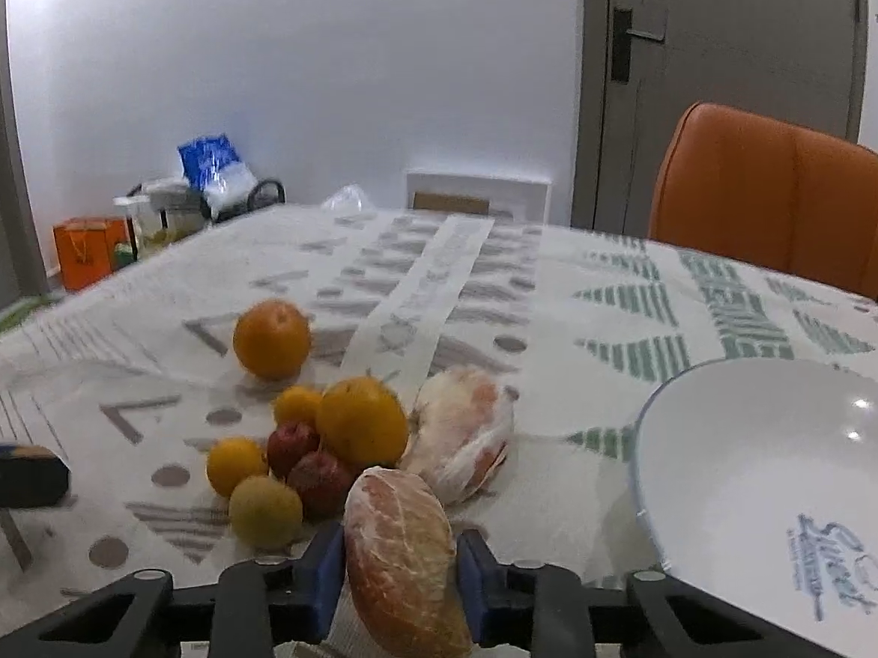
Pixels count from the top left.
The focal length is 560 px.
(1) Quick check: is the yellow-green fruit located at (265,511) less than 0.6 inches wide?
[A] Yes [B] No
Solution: B
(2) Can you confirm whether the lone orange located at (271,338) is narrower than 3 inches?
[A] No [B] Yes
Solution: B
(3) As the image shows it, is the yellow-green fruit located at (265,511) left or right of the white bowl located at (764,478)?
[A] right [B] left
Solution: B
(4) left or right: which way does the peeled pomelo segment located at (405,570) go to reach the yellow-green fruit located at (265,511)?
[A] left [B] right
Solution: A
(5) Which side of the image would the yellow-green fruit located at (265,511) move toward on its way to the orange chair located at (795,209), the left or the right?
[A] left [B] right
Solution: B
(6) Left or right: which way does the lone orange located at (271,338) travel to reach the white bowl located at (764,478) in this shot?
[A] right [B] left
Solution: A
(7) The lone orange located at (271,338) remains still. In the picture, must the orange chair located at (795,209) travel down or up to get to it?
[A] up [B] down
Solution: B
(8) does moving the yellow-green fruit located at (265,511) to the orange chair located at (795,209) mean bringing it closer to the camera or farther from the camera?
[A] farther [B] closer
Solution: A
